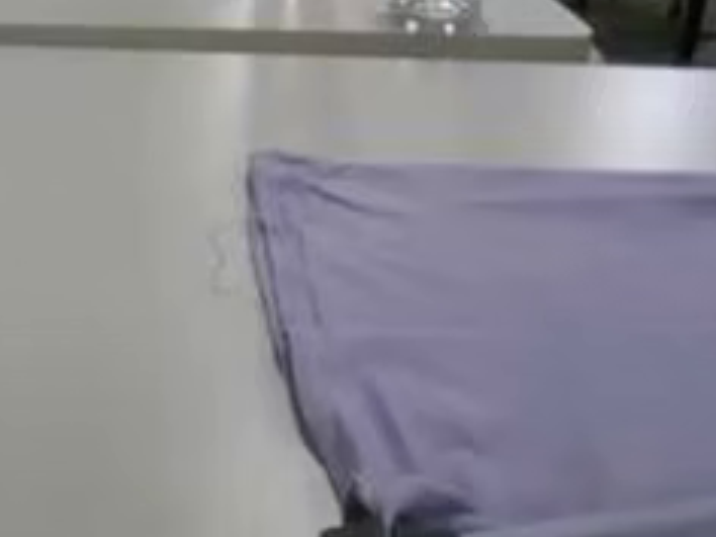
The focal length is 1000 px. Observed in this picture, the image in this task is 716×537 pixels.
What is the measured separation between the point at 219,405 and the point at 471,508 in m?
0.089

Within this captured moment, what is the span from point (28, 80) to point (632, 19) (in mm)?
3431

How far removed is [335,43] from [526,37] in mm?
135

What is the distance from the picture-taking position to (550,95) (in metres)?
0.602

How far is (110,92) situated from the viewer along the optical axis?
0.557 meters

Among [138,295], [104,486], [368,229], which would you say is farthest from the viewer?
[368,229]

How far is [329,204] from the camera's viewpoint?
457 mm

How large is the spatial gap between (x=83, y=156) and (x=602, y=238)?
0.247m

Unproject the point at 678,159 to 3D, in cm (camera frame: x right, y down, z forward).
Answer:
(16.8, -5.7, 53.3)

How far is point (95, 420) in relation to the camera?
0.312 metres

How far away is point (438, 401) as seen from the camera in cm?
33.4

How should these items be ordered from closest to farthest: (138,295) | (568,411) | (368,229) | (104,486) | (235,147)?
(104,486), (568,411), (138,295), (368,229), (235,147)

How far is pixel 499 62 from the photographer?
2.338 ft

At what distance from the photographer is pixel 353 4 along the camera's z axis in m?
0.746

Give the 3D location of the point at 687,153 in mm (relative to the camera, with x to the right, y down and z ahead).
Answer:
(175, -61, 542)

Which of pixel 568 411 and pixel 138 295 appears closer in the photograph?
pixel 568 411

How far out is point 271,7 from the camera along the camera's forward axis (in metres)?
0.723

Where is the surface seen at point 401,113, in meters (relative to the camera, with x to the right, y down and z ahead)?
(0.024, -0.085, 0.561)

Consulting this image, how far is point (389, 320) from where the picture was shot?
14.79 inches

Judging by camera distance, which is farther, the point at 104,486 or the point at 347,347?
the point at 347,347

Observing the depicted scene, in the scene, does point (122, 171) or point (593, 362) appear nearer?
point (593, 362)

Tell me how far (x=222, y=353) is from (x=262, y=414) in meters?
0.037

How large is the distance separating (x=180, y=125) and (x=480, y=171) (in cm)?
15.8
